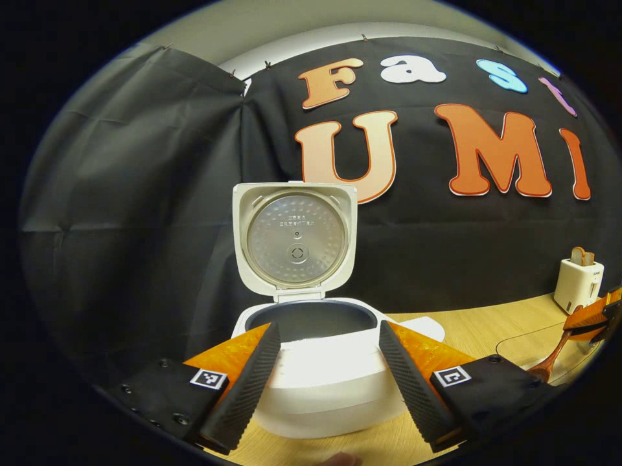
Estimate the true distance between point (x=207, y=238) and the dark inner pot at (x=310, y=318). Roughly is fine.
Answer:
Approximately 46cm.
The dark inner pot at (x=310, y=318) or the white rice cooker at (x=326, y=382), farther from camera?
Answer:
The dark inner pot.
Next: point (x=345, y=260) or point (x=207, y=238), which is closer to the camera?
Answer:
Point (x=345, y=260).
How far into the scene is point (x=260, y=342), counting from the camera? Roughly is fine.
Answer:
Approximately 11cm.
